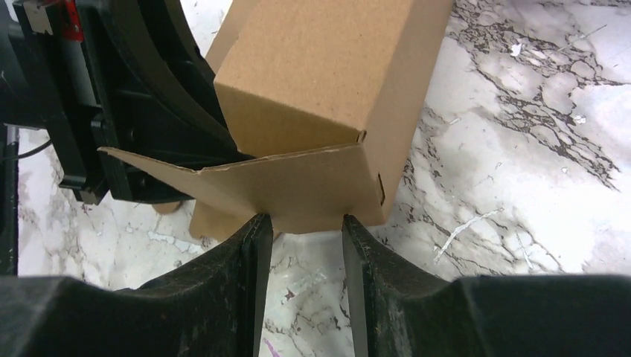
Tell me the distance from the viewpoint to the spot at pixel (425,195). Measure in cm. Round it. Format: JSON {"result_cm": 18}
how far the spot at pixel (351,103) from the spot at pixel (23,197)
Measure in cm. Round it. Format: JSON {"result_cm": 35}
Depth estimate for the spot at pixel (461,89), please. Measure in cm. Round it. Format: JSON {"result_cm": 19}
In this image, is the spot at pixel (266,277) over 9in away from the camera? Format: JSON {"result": false}
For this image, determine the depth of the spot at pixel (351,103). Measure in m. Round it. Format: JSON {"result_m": 0.10}
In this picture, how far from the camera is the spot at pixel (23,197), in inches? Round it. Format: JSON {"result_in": 12}
